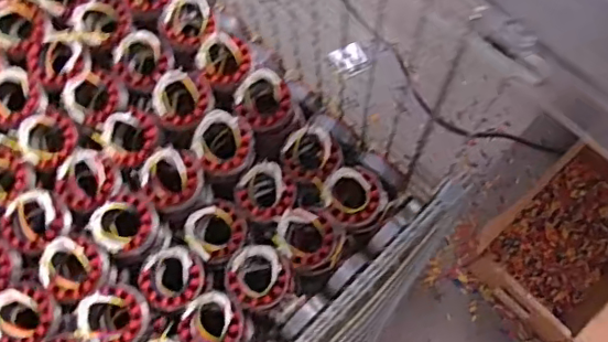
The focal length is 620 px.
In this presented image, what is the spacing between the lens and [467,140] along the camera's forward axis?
133.1cm

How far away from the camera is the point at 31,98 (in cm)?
90.8

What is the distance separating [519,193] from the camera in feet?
4.18

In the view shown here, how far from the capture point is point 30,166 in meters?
0.89

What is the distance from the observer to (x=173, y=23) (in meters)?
0.95

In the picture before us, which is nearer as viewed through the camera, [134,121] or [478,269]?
[134,121]

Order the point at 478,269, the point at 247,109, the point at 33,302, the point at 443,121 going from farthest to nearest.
the point at 443,121, the point at 478,269, the point at 247,109, the point at 33,302

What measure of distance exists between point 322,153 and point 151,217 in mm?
259

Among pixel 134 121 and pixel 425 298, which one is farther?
pixel 425 298

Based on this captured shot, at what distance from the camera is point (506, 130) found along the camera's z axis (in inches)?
52.31

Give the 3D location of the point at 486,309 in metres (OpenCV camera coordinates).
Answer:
(0.359, 0.272, 1.220)

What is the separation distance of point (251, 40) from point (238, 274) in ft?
1.33

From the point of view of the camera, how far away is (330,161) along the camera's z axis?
0.91 metres

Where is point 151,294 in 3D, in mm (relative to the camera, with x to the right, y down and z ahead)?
(-212, 170, 860)

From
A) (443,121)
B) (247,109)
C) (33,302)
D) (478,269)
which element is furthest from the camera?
(443,121)

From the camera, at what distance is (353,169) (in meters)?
0.88

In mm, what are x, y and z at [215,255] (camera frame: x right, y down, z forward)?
(-125, 119, 873)

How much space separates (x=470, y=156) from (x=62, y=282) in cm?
84.7

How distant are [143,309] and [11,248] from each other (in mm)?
199

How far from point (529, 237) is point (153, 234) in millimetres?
768

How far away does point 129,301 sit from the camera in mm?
819

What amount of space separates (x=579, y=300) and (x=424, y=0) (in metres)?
0.86

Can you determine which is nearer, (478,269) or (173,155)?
(173,155)
